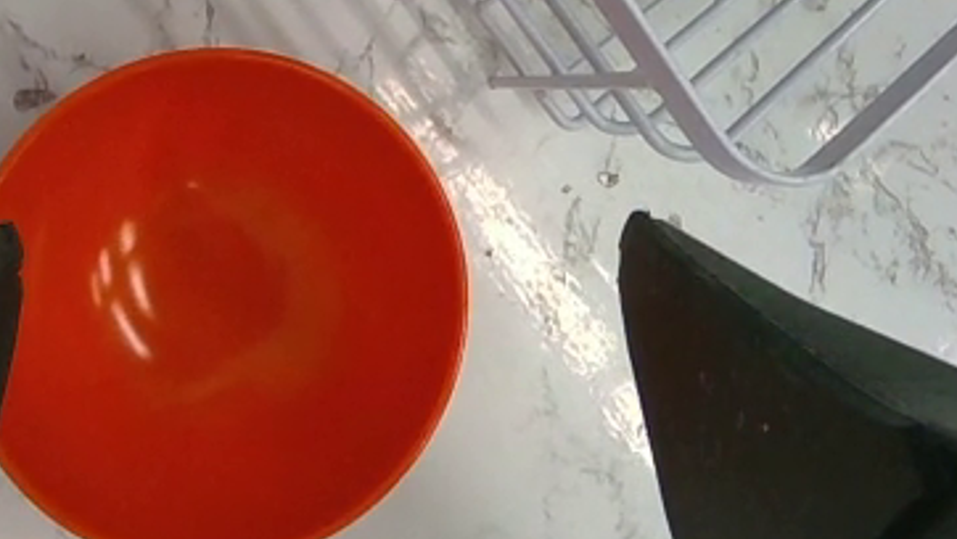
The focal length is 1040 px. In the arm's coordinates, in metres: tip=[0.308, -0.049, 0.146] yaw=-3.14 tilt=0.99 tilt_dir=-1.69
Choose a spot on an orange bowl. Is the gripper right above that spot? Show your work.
Orange bowl: pixel (247, 273)
Where the gripper would land: (236, 238)
Offset right in the picture ≈ 0.002 m
Offset up in the picture ≈ -0.009 m
Picture right, in the arm's axes = (cos(yaw), sin(yaw)) = (cos(-3.14), sin(-3.14)) = (-1.000, -0.002)
Picture up, in the arm's axes = (-sin(yaw), cos(yaw)) = (0.002, -1.000)
Move = offset right * picture right + offset up * picture up = 0.002 * (-1.000, -0.002) + (-0.009) * (0.002, -1.000) = (-0.002, 0.009) m
New position = tip + move = (0.308, -0.049) + (-0.002, 0.009) = (0.306, -0.040) m
Length of the move = sqrt((-0.002)^2 + 0.009^2) = 0.009 m
Lined up (within 0.02 m)? 0.009 < 0.02, so yes
